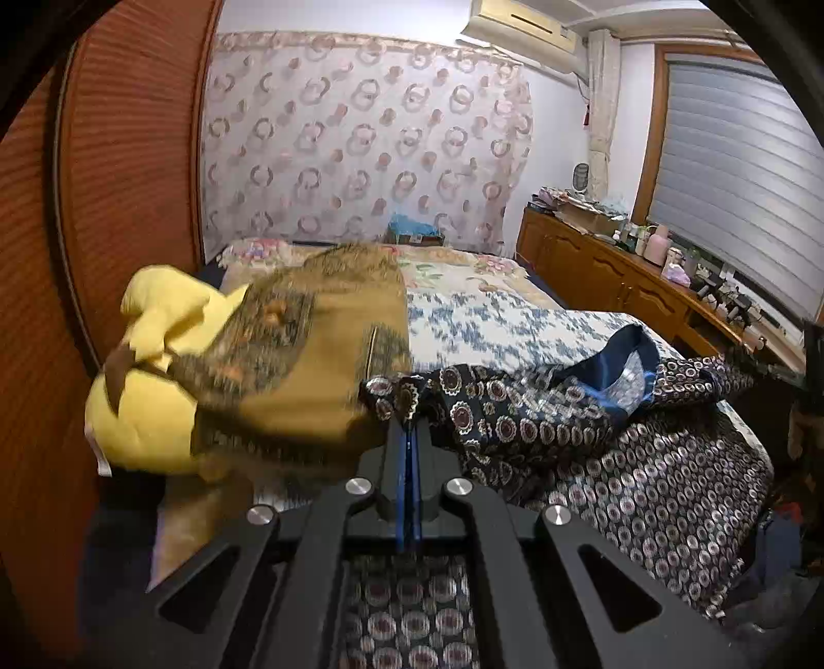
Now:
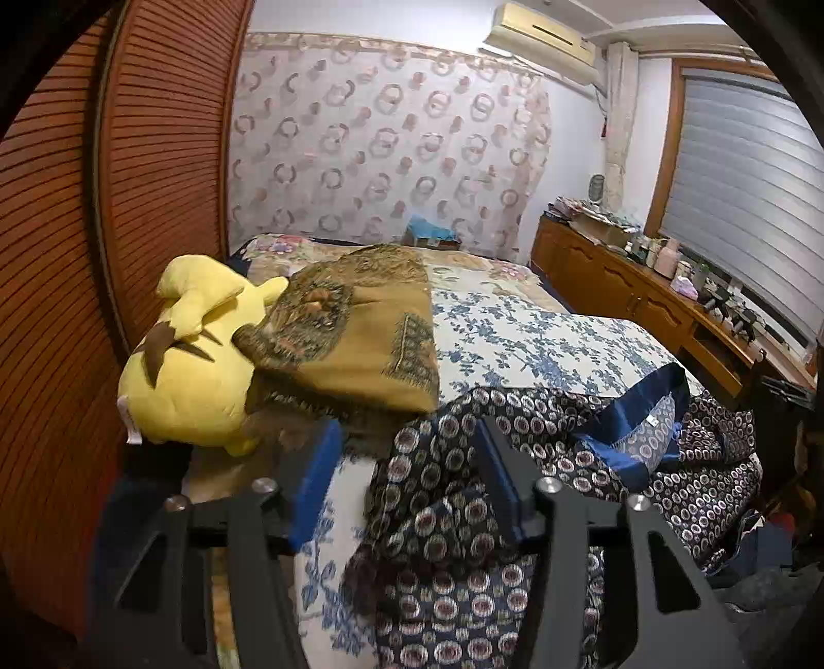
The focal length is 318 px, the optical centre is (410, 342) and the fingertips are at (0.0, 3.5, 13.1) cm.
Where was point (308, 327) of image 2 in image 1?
[263, 346]
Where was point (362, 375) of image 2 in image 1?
[317, 410]
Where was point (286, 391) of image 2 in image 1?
[232, 430]
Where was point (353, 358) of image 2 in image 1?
[307, 389]
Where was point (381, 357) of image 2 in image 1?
[342, 384]
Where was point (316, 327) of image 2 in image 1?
[272, 346]
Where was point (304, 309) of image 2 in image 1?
[259, 325]
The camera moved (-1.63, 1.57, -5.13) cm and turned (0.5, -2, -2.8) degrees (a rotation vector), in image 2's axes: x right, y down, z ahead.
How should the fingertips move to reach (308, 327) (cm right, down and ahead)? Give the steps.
Same point in image 1: (263, 346)
Lens distortion: too large to triangulate
Depth by eye ~ 31.9 cm
Right of the camera ~ -10.6 cm
Down from the camera ~ -1.6 cm
From the fingertips = (right, down, depth) - fingertips = (-10.6, -1.6, 31.9) - (0.0, 3.5, 13.1) = (-10.6, -5.1, 18.8) cm
Would closing now pinch that exact spot? no
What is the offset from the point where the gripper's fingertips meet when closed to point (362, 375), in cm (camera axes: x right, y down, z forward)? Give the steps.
Same point in image 1: (317, 410)
Lens distortion: too large to triangulate
Depth by eye ~ 24.1 cm
Right of the camera = (x - centre x) * depth / focal length = (362 - 410) * 24.1 / 318 = -3.6 cm
Down from the camera = (y - centre y) * depth / focal length = (375 - 342) * 24.1 / 318 = 2.5 cm
From the fingertips = (right, down, depth) - fingertips = (-3.6, 2.5, 24.1) - (0.0, 3.5, 13.1) = (-3.6, -1.0, 11.0) cm
Would closing now pinch that exact spot? no
